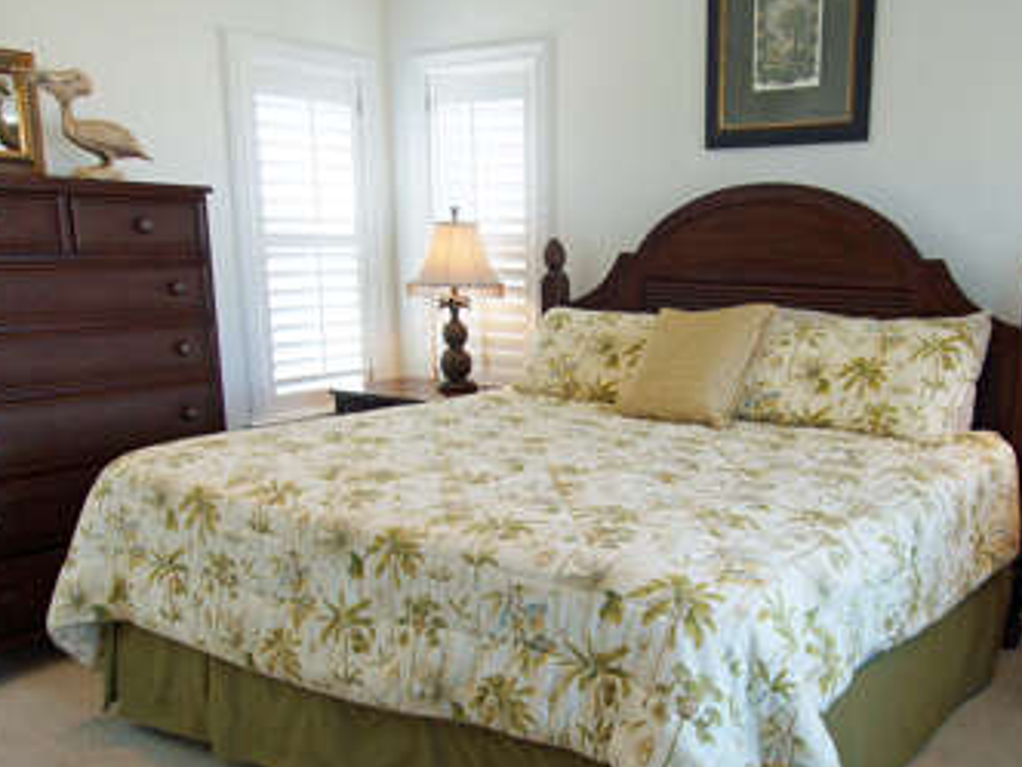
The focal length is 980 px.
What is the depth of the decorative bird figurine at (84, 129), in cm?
319.3
